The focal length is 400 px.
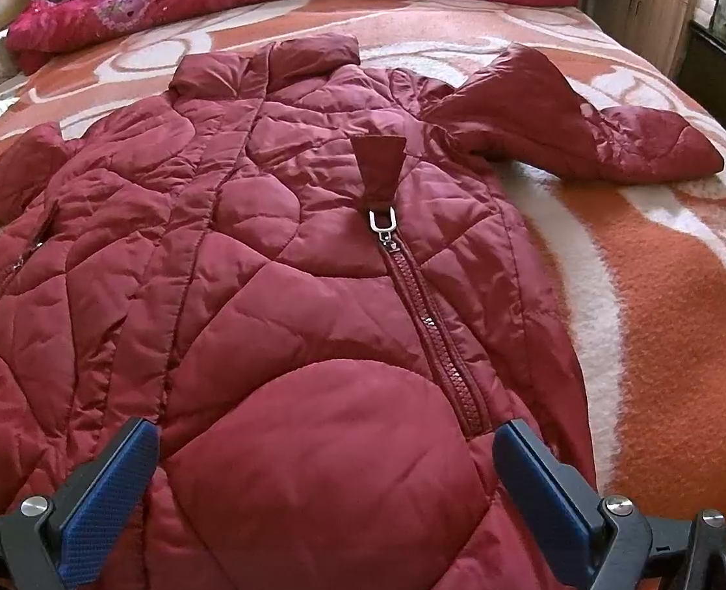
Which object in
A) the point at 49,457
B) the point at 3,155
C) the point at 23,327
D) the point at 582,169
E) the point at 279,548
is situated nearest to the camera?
the point at 279,548

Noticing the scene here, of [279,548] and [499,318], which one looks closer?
[279,548]

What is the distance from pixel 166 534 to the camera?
0.464 feet

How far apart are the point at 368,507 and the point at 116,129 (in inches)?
18.66

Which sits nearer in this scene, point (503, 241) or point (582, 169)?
point (503, 241)

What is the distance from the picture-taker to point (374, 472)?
14.6cm

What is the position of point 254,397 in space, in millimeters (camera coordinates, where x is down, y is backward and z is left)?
(48, -177, 50)

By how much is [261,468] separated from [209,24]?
98.8 cm

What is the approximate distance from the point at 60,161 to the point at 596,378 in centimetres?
53.5

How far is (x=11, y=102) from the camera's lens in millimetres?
610

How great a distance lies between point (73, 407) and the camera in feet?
0.58

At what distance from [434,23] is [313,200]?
0.63 m

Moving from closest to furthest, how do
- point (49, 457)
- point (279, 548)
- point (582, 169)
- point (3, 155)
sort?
point (279, 548), point (49, 457), point (582, 169), point (3, 155)

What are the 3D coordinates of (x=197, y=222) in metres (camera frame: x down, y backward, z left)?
(-0.050, -0.253, 0.112)

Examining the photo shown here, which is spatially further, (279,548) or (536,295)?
(536,295)

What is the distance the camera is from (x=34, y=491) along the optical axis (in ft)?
0.47

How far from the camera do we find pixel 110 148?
344 mm

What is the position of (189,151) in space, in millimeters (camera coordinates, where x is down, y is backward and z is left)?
(-134, -329, 158)

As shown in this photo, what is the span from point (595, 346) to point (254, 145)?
0.31 m

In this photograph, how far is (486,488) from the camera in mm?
151

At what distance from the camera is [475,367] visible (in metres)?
0.19

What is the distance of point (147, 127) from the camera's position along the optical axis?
372mm

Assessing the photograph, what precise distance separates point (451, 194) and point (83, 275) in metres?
0.26
